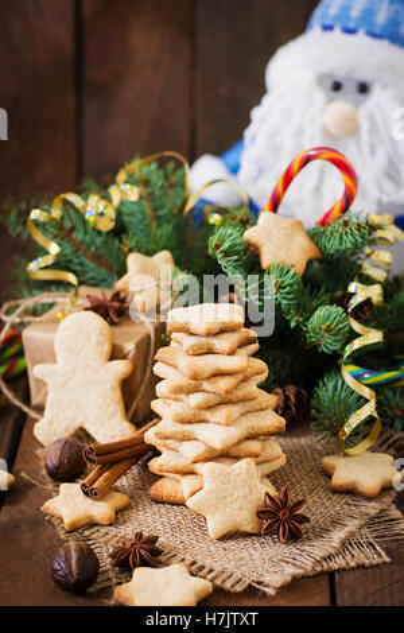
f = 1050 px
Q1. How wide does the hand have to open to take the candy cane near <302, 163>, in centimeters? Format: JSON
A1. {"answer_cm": 5.3}

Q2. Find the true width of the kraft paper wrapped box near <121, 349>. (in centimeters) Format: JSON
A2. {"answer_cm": 8.3}

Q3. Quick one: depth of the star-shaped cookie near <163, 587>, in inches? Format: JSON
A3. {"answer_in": 21.6}

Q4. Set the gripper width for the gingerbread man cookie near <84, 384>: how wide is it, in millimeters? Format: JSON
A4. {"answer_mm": 56}

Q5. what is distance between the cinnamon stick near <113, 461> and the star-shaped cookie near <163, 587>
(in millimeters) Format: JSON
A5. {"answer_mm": 107}

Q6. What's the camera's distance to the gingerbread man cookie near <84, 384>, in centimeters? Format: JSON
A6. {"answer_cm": 67.2}

